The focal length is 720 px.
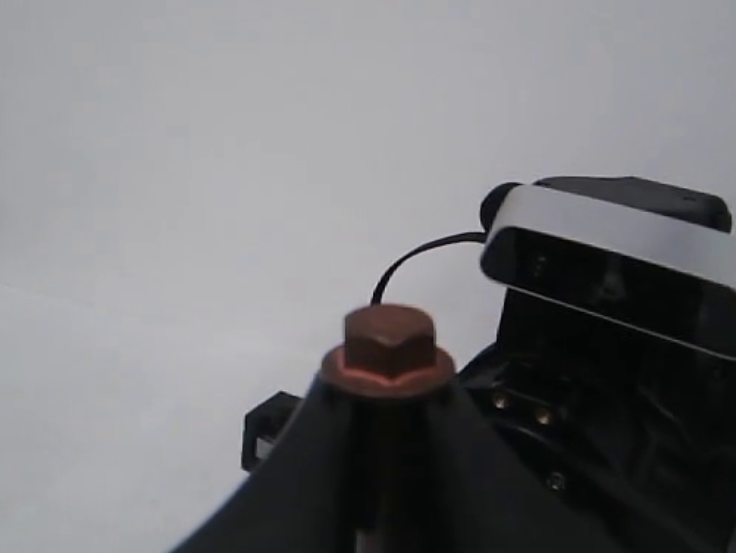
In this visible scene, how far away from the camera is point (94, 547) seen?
0.45 m

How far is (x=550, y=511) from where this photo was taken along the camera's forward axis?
0.255 ft

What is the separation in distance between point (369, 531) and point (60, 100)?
2.385ft

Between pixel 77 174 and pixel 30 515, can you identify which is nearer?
pixel 30 515

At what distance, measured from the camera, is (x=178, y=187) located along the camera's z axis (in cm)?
71.9

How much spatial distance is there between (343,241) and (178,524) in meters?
0.30

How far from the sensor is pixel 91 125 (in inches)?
28.54

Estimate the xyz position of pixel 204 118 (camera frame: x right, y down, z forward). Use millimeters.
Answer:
(-156, -152, 690)

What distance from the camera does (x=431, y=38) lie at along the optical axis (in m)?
0.61

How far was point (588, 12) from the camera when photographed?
57.1cm

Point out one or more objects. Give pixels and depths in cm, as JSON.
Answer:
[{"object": "bolt", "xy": [388, 350], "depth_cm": 9.7}]

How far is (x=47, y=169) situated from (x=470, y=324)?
46.0 cm

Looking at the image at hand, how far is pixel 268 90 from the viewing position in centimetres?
66.5

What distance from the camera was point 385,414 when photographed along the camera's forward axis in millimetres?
96

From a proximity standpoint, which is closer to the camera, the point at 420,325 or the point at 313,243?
the point at 420,325

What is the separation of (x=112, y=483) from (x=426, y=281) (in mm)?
318

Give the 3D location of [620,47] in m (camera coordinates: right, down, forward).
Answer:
(0.203, -0.184, 0.572)

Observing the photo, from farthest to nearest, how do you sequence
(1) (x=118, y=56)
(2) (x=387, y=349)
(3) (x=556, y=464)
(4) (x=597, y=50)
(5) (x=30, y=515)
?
(1) (x=118, y=56) → (4) (x=597, y=50) → (5) (x=30, y=515) → (3) (x=556, y=464) → (2) (x=387, y=349)
